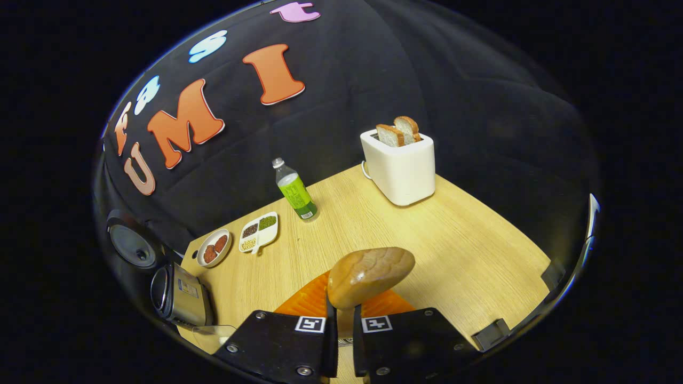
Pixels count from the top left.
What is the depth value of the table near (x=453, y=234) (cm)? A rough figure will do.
approx. 27 cm
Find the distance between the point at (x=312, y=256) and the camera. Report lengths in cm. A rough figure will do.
approx. 36 cm
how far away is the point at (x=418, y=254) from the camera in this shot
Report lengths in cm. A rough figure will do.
approx. 27 cm
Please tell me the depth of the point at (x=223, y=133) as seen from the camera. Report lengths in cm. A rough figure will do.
approx. 47 cm
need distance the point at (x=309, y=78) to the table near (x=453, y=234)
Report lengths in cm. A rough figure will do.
approx. 67 cm
